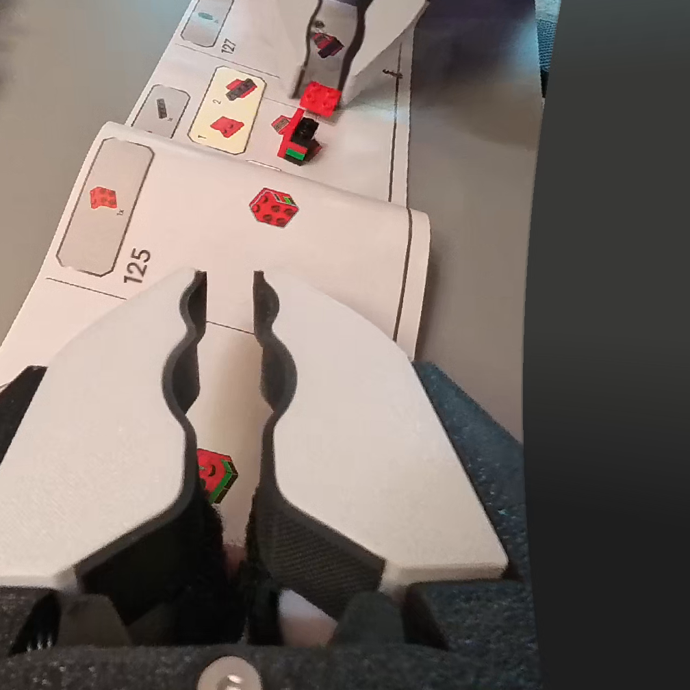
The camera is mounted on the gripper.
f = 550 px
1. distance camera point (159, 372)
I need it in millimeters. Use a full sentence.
The depth of point (159, 372) is 89 millimetres.
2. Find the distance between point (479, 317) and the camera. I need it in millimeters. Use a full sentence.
The camera sees point (479, 317) at a depth of 231 millimetres.
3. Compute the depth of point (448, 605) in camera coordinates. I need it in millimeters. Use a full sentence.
In this image, the depth of point (448, 605) is roughly 66 millimetres.
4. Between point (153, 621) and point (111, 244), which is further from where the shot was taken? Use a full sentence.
For point (111, 244) versus point (153, 621), the deeper object is point (111, 244).
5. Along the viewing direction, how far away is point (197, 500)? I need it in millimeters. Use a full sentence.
Looking through the camera, point (197, 500) is about 74 millimetres away.
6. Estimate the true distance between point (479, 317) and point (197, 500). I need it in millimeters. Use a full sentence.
The Euclidean distance from point (479, 317) to point (197, 500) measures 175 millimetres.
